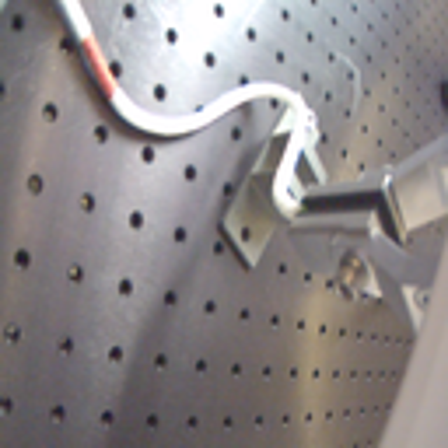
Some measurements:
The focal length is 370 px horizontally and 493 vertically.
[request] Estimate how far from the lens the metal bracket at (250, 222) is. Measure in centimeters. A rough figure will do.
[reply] 21 centimeters
